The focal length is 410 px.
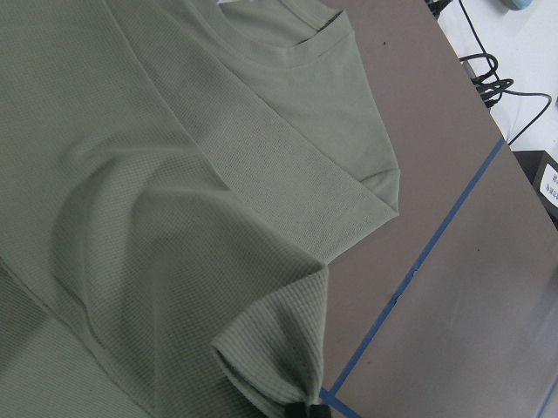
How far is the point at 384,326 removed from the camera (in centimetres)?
46.4

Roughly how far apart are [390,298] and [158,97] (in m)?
0.327

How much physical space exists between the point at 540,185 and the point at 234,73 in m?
0.552

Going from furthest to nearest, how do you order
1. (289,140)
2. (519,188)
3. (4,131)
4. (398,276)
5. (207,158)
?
(519,188), (398,276), (289,140), (207,158), (4,131)

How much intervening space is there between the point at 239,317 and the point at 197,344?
0.037 meters

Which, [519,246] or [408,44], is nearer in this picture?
[408,44]

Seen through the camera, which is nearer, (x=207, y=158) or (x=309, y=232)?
(x=207, y=158)

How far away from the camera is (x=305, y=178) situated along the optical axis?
396 millimetres

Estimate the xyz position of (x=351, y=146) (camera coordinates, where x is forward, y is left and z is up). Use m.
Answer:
(0.420, -0.075, 0.067)

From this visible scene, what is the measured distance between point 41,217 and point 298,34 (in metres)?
0.268

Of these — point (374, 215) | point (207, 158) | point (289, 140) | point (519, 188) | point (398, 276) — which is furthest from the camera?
point (519, 188)

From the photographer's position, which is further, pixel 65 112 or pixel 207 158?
pixel 207 158

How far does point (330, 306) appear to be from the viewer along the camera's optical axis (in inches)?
16.75

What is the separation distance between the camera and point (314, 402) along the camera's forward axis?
15.3 centimetres

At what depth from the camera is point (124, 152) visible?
0.284 meters

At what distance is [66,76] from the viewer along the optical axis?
28.7cm

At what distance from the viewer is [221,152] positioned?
351 mm

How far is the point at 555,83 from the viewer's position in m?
0.754

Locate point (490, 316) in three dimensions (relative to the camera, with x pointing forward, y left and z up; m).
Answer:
(0.559, -0.291, -0.146)

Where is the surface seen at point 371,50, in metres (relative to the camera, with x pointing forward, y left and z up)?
(0.421, -0.096, 0.167)

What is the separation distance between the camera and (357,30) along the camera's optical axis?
0.410m

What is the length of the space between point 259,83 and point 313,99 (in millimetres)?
59

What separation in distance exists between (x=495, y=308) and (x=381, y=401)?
0.221 m
